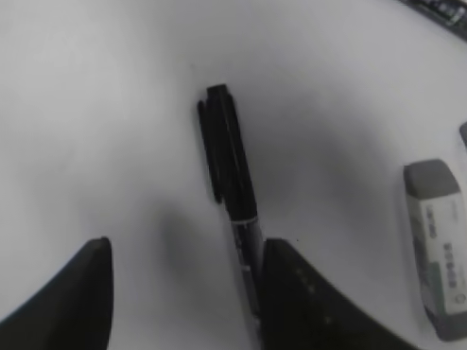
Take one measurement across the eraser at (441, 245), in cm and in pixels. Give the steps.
Actual size ≈ 6.7 cm
Edges: (429, 161), (455, 338)
Apparent size = √((455 − 429)² + (338 − 161)²) = 179 px
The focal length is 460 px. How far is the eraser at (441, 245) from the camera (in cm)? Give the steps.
Distance = focal length × actual size / apparent size = 460 × 6.7 / 179 = 17.2 cm
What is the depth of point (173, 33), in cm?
16.8
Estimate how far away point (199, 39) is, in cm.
16.8
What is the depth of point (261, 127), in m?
0.173
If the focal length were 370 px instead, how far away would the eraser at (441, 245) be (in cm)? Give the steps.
Distance = focal length × actual size / apparent size = 370 × 6.7 / 179 = 13.8 cm
